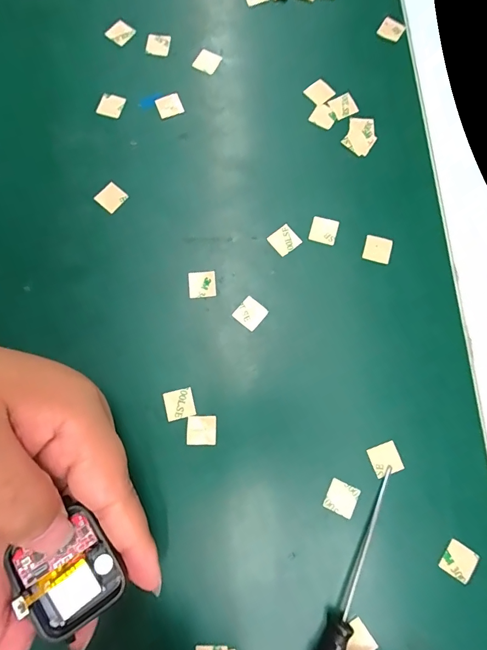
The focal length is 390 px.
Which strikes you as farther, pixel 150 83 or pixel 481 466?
pixel 150 83

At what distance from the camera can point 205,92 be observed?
0.257m

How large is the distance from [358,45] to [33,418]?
29.6 centimetres

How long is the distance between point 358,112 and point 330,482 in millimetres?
225

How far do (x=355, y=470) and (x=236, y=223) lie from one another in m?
0.155

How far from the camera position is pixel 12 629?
0.502ft

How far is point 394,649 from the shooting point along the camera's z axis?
19.0 cm

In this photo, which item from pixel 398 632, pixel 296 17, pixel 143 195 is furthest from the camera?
pixel 296 17

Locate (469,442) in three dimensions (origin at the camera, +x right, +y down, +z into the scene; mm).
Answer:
(120, 62, 209)

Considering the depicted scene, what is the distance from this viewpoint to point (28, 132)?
0.253m

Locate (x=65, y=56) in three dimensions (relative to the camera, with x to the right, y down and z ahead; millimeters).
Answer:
(-122, -184, 270)

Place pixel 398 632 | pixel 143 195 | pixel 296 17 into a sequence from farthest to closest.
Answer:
1. pixel 296 17
2. pixel 143 195
3. pixel 398 632

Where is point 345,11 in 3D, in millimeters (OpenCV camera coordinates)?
(71, -216, 272)

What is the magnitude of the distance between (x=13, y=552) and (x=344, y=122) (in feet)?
0.942

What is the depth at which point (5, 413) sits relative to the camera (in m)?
0.146

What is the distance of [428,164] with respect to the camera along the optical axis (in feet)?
0.817

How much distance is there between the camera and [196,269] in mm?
230

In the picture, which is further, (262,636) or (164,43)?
(164,43)

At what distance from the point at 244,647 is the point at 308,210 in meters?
0.234

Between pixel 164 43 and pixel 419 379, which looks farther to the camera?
pixel 164 43

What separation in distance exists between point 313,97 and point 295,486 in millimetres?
239

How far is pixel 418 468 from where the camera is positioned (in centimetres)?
20.9

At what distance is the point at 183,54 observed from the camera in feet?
0.869
